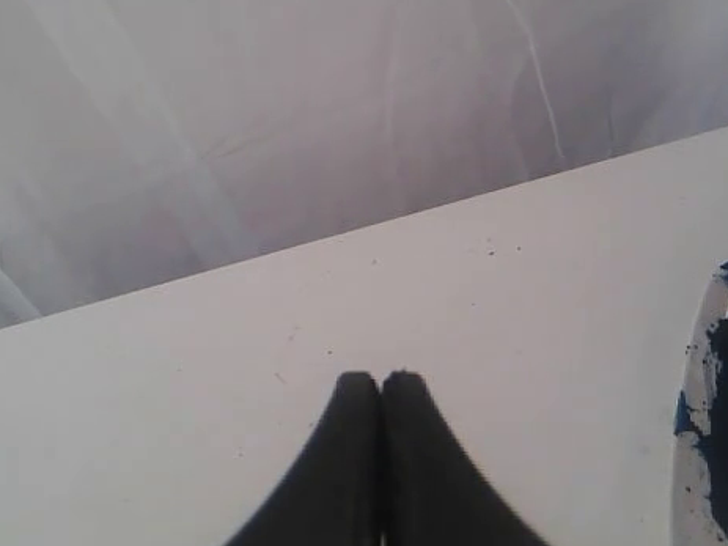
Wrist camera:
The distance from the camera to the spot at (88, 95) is 0.65 m.
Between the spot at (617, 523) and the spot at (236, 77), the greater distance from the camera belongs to the spot at (236, 77).
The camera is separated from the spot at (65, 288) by 0.79 m.
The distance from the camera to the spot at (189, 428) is 0.54 m.
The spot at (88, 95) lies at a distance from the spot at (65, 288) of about 0.23 m.
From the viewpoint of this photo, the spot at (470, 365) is 0.50 m away.
